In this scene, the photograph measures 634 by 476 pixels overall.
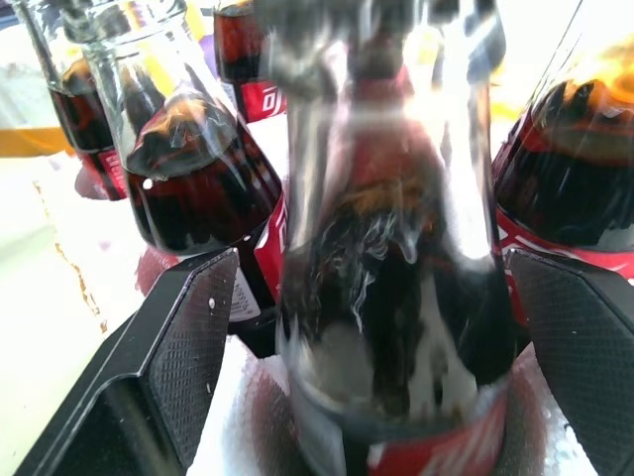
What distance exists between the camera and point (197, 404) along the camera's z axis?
7.2cm

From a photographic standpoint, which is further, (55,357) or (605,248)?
(55,357)

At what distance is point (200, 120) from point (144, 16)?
0.030 metres

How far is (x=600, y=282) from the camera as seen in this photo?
6.9 centimetres

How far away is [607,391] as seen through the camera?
2.52 inches

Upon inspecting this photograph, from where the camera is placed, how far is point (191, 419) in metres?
0.069

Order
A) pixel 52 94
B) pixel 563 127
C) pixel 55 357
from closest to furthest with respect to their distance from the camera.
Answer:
1. pixel 563 127
2. pixel 52 94
3. pixel 55 357

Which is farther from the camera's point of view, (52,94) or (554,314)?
(52,94)

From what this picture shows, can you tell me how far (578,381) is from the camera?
0.233ft

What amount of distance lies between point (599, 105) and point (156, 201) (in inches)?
4.94

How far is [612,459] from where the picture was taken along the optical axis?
0.218 feet

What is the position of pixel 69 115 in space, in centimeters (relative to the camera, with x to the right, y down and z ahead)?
(-11.8, -6.0, 18.7)

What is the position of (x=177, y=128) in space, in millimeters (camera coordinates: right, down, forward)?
(-40, -33, 117)

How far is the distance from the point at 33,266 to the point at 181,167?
0.871 ft

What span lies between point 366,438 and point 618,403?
0.045 meters

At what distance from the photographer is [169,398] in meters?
0.061

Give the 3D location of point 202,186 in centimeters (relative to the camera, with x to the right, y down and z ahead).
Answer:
(-3.5, -1.6, 12.3)

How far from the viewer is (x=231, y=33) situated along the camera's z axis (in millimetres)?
217

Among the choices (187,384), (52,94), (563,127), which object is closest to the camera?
(187,384)

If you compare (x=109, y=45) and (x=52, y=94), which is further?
(x=52, y=94)

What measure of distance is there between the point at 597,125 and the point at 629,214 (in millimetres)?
25

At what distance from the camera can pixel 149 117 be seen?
0.115 m
